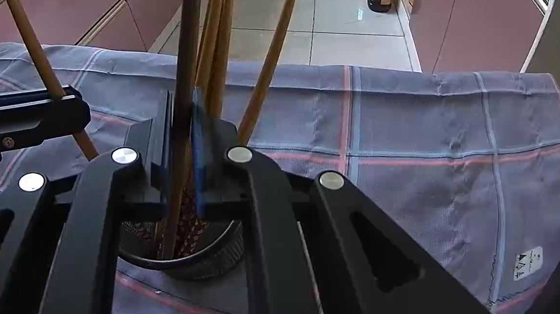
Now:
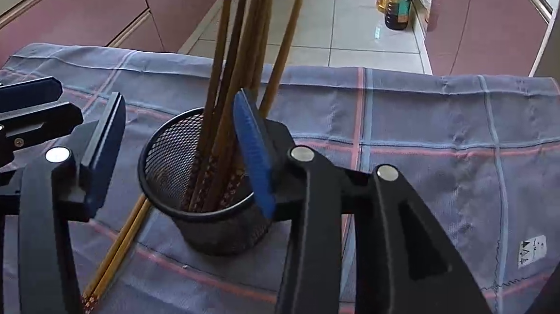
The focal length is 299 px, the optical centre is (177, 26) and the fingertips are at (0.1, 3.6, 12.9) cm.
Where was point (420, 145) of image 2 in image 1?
[413, 155]
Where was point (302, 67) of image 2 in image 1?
[285, 66]
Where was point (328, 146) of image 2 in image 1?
[312, 159]
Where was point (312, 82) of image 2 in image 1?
[295, 83]
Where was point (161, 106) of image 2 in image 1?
[127, 112]
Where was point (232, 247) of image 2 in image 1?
[206, 275]
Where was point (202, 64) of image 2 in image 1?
[171, 64]
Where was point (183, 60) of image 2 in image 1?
[152, 60]
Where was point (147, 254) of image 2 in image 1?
[119, 279]
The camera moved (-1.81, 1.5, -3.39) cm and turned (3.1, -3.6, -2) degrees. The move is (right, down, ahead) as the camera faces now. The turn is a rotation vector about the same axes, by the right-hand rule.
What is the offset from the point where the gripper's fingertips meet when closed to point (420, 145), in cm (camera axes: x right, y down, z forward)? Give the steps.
Same point in image 1: (413, 155)
Lens distortion: too large to triangulate
Depth by eye ≈ 19.1 cm
Right of the camera ≈ 22.6 cm
Down from the camera ≈ 11.1 cm
From the fingertips = (right, down, depth) - fingertips = (22.6, 11.1, 19.1) - (0.1, 3.6, 12.9) = (22.5, 7.5, 6.2) cm
Between the fingers? no
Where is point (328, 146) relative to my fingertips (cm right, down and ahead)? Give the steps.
Same point in image 1: (312, 159)
Lens distortion: noticeable, but triangulation still works here
With the camera's turn undone = (312, 159) rotated by (-3.1, 3.6, 2) degrees = (334, 189)
Parallax in y = 189 - 146 = 43 px
Pixels from centre = 189 - 26 = 163 px
Depth = (focal length × move down - pixels from centre × move ahead) / parallax = (299 × 1.5 - 163 × (-3.39)) / 43 = (448.5 - (-552.57)) / 43 = 1001.07 / 43 = 23.3 cm
Right of the camera ≈ 14.0 cm
Down from the camera ≈ 11.1 cm
From the fingertips = (right, down, depth) - fingertips = (14.0, 11.1, 23.3) - (0.1, 3.6, 12.9) = (13.9, 7.5, 10.4) cm
Between the fingers? no
